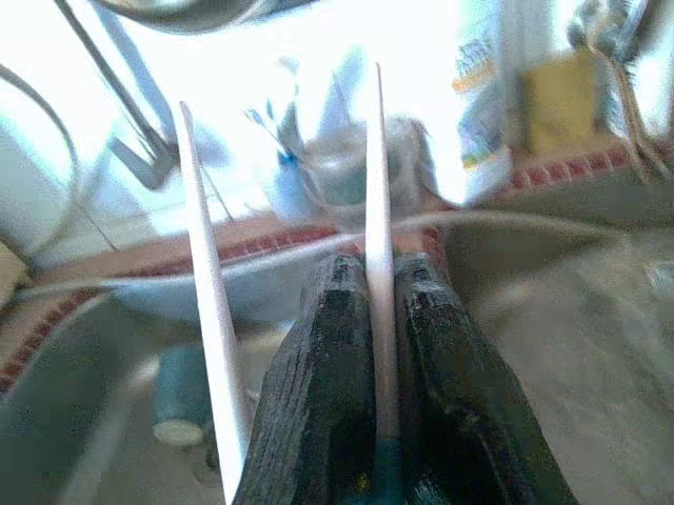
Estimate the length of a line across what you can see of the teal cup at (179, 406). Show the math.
True span ≈ 12.1 cm
Edge pixels: (173, 346), (184, 446)
Span in the image = √((184 − 173)² + (446 − 346)²) = 101 px
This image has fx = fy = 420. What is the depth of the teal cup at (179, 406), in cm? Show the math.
Distance = focal length × true span ÷ span in the image = 420 × 12.1 ÷ 101 = 50.3 cm
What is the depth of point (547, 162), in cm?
46.3
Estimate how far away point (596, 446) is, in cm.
37.3
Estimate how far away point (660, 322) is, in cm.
40.2
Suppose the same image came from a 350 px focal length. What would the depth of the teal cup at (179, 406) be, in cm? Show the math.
Distance = focal length × true span ÷ span in the image = 350 × 12.1 ÷ 101 = 41.9 cm
